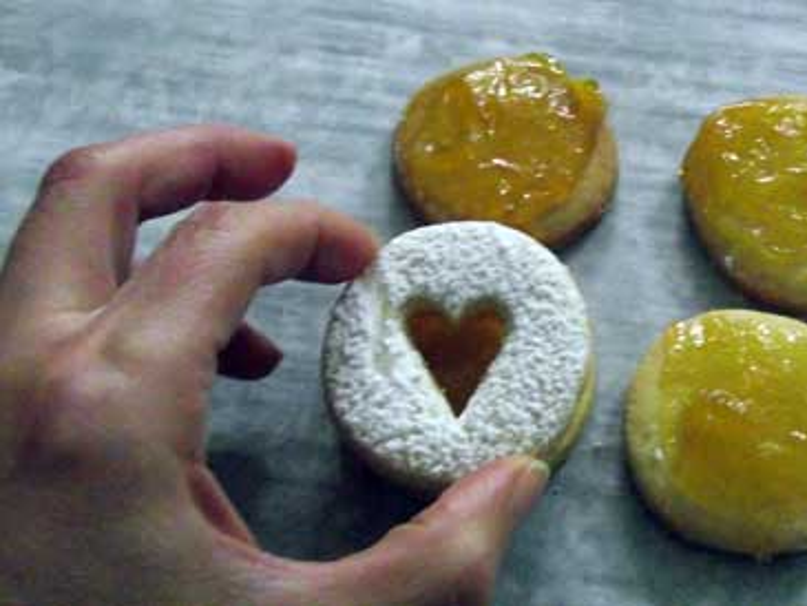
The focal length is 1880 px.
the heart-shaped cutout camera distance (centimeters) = 36
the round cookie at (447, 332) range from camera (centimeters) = 36
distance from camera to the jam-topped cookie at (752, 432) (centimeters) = 35
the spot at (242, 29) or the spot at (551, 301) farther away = spot at (242, 29)
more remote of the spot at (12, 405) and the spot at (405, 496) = spot at (405, 496)
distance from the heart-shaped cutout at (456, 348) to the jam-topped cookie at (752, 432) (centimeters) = 6
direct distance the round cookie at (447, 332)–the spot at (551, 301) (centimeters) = 2
